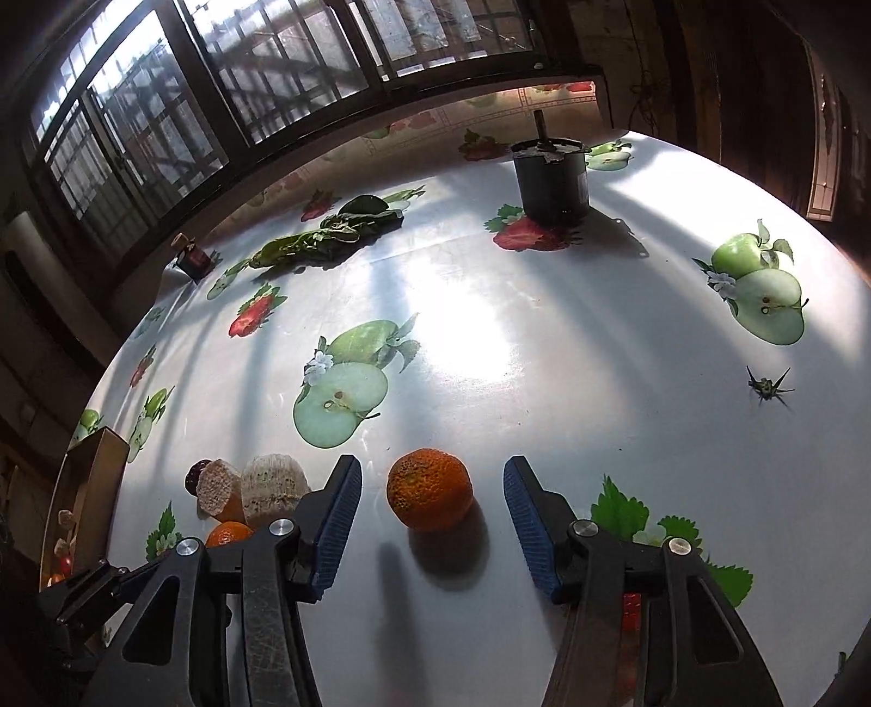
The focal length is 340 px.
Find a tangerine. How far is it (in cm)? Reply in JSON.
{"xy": [428, 482], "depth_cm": 10.8}
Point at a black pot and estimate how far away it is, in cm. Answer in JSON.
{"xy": [554, 192], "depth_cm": 20.8}
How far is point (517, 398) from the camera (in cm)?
14.7
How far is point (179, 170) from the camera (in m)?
0.972
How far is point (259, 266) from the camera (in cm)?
35.3
